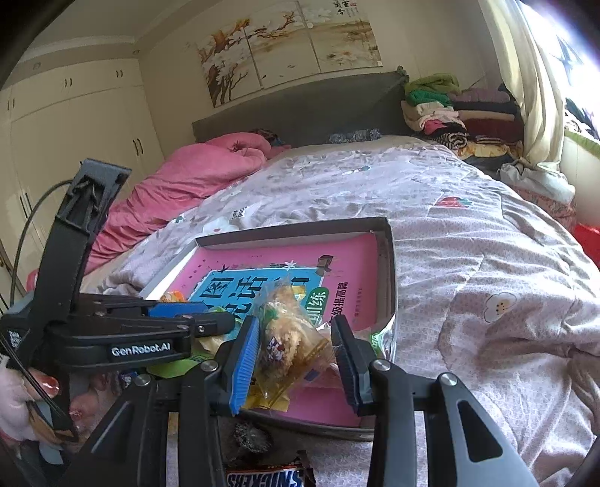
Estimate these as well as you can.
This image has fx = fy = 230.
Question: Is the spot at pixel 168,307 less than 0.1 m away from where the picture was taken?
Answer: No

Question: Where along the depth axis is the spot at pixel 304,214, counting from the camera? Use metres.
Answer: 0.419

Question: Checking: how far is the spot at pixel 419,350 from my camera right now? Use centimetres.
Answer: 14.4

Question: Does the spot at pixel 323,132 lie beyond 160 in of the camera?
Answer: No

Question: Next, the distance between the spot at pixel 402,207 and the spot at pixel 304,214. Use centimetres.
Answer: 17.6

